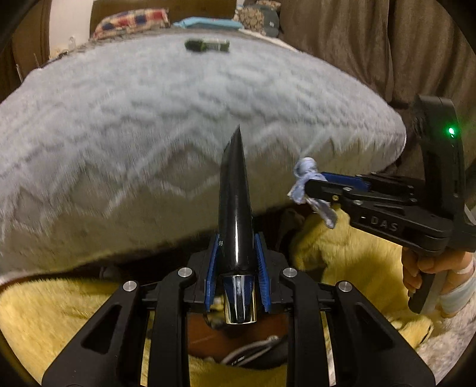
Test: the black squeeze tube width greater than 10 mm? Answer: Yes.
Camera-wise, the black squeeze tube or the grey fluffy blanket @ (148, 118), which is closer? Tell me briefly. Answer: The nearer one is the black squeeze tube.
Report the depth value at the dark green wrapper. Give it in millimetres. Tell me briefly. Answer: 290 mm.
